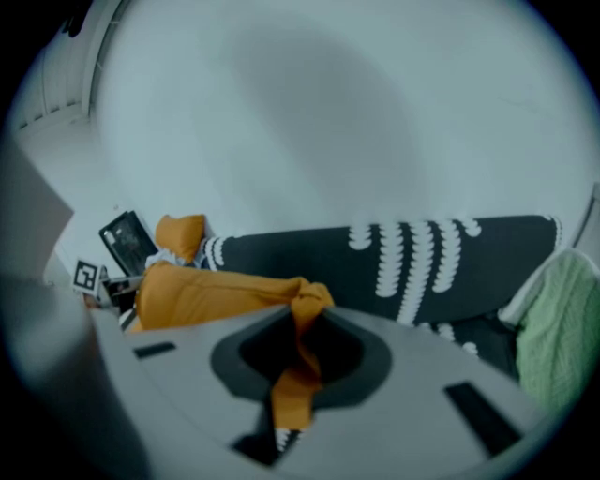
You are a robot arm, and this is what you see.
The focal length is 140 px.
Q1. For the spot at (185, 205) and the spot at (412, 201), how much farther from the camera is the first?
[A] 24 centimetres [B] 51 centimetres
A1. A

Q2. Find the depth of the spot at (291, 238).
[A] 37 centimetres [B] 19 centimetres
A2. A

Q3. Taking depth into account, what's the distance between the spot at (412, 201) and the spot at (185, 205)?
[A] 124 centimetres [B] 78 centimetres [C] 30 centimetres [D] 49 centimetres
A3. B

